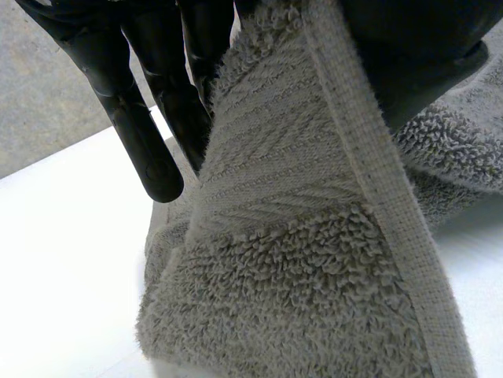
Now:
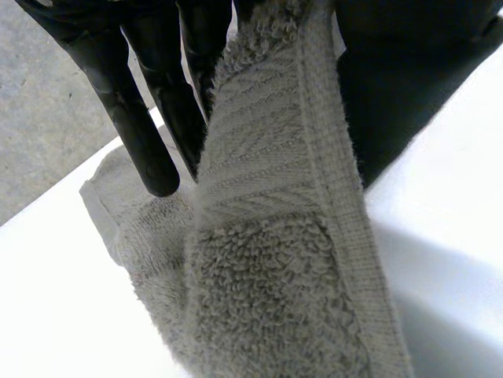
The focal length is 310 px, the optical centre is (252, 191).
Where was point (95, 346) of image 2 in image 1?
[78, 300]
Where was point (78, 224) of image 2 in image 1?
[81, 191]
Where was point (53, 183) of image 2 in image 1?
[64, 147]
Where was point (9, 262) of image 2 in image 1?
[11, 211]
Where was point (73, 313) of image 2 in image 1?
[63, 269]
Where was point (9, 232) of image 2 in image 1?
[14, 183]
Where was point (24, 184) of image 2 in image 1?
[37, 142]
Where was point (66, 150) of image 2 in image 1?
[82, 119]
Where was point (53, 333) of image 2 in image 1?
[43, 282]
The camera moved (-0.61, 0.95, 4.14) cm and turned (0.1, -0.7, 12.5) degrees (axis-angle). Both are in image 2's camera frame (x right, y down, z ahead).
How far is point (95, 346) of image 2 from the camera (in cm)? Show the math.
Same point in image 1: (78, 300)
Lens distortion: small
Without the rotation = (78, 300) rotated by (-0.1, 0.7, -12.5) degrees = (110, 334)
Disparity in x = 110 − 95 = 15 px
Pixels from centre = 110 − 252 = -142 px
Depth = (focal length × move right − pixels from centre × move ahead) / disparity = (310 × (-0.61) − (-142) × 4.14) / 15 = (-189.1 − (-587.88)) / 15 = 398.78 / 15 = 26.6 cm
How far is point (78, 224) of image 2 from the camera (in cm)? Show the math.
Same point in image 1: (81, 191)
Lens distortion: small
Without the rotation = (81, 191) rotated by (-0.1, 0.7, -12.5) degrees = (90, 228)
Disparity in x = 90 − 78 = 12 px
Pixels from centre = 90 − 252 = -162 px
Depth = (focal length × move right − pixels from centre × move ahead) / disparity = (310 × (-0.61) − (-162) × 4.14) / 12 = (-189.1 − (-670.68)) / 12 = 481.58 / 12 = 40.1 cm
